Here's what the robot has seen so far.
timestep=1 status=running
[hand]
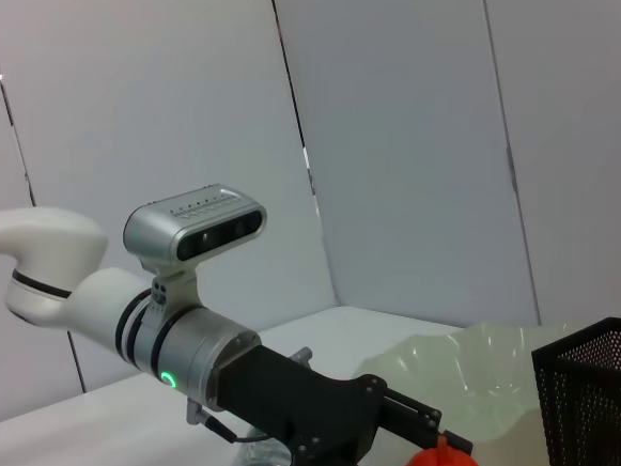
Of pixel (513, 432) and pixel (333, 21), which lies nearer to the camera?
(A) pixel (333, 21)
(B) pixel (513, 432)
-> B
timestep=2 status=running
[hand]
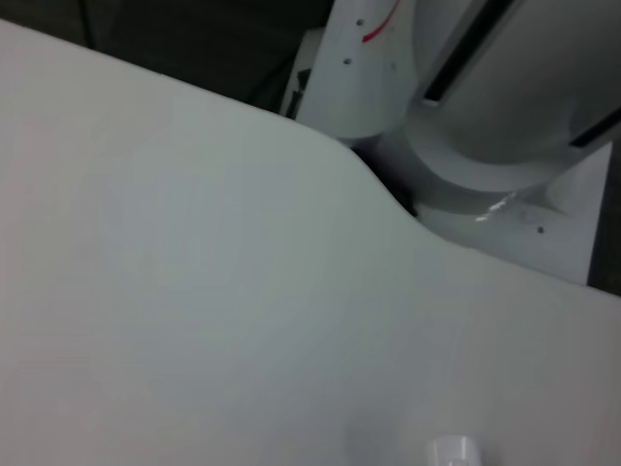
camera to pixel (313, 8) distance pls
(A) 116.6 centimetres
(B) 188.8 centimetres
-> A
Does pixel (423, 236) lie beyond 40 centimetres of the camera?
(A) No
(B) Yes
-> A
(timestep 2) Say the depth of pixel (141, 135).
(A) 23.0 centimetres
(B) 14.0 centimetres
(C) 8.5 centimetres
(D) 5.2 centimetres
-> A
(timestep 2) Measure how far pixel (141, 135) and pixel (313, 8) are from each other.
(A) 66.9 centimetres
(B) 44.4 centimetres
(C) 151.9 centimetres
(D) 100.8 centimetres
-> D
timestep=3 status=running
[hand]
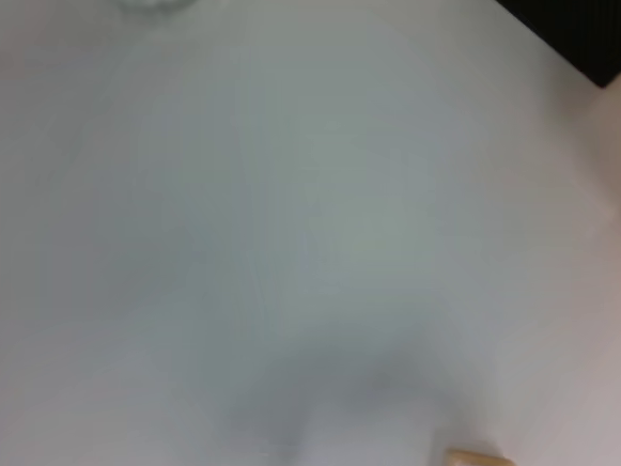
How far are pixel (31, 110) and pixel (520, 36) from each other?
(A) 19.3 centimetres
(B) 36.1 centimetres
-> A
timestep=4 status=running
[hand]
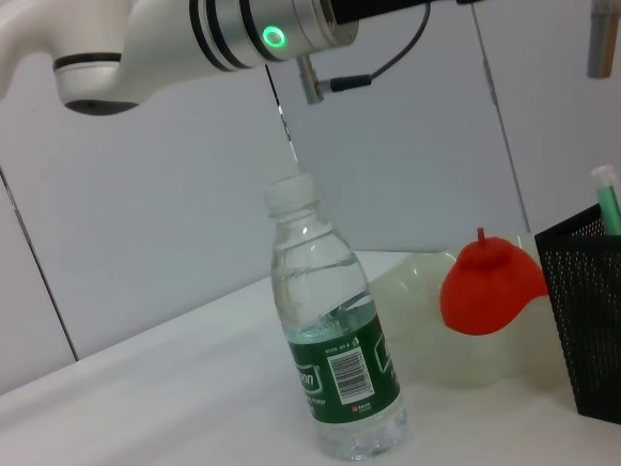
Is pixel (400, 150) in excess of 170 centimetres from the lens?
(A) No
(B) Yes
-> A
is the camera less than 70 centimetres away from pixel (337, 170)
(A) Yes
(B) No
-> B
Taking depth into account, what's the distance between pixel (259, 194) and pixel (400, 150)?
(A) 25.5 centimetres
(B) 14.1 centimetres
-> A
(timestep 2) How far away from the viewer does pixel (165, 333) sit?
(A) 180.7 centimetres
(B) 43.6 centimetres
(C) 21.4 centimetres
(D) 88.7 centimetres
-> C
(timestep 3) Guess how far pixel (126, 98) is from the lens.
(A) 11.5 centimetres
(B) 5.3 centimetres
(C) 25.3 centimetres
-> C
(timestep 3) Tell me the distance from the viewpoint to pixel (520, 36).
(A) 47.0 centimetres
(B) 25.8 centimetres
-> B
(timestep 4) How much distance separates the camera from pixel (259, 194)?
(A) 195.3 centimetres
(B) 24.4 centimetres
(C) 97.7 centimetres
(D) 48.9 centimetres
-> C
